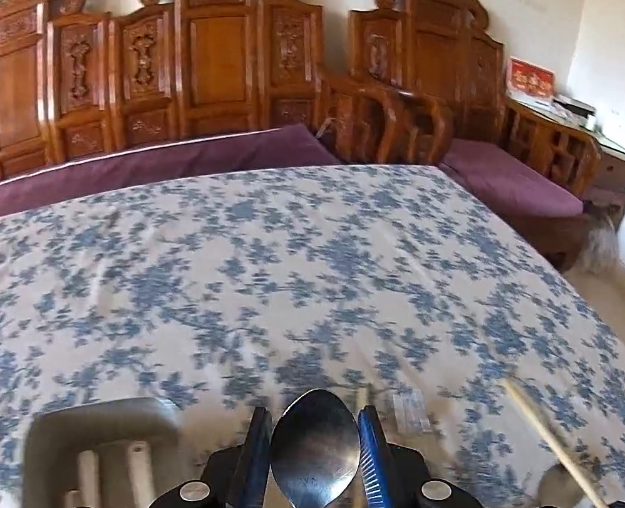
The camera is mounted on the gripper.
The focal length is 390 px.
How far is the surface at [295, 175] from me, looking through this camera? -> It's 68.0 centimeters away.
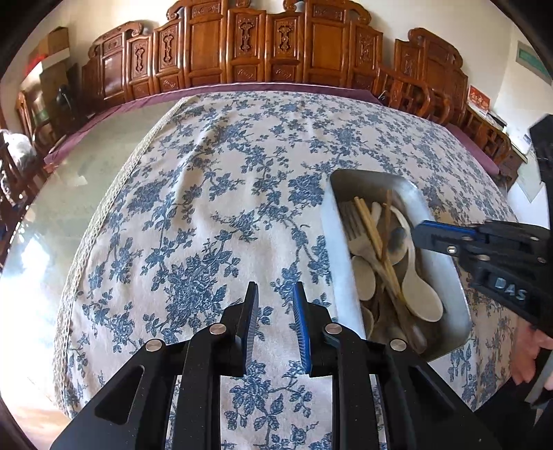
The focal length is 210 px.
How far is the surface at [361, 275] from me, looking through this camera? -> It's 19.6 centimeters away.
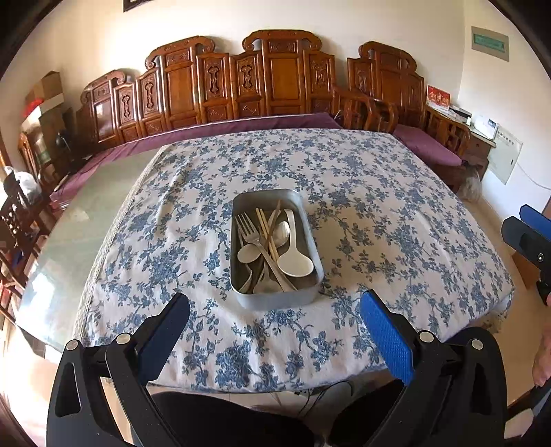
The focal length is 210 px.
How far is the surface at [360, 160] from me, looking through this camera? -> It's 59.0 centimeters away.
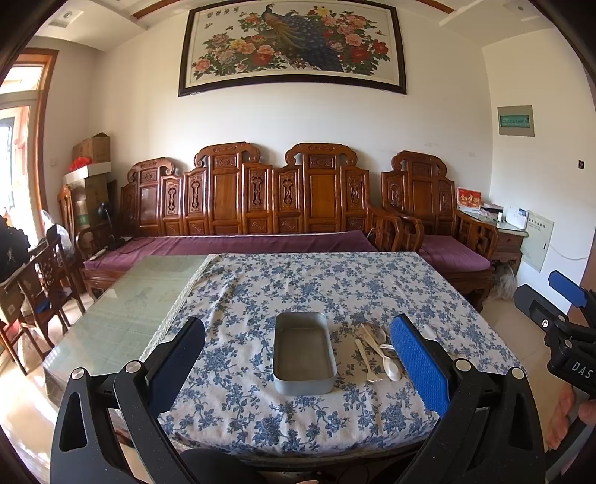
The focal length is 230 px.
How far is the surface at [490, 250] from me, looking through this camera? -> It's 118.0 centimeters away.
